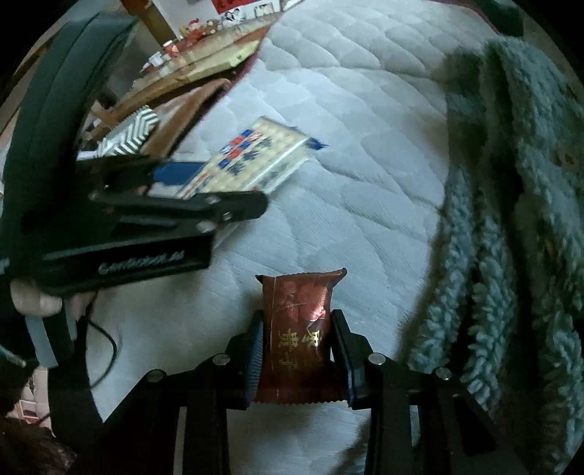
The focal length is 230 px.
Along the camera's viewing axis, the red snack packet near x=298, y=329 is 4 inches out.
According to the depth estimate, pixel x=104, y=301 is 9 inches from the camera.
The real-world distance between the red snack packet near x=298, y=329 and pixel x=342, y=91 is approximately 12 inches.
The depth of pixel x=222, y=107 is 11 inches.
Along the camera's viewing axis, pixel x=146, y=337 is 7 inches out.
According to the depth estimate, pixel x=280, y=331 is 4 inches from the camera.
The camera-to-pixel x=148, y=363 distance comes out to 6 inches.
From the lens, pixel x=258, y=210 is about 6 inches away.
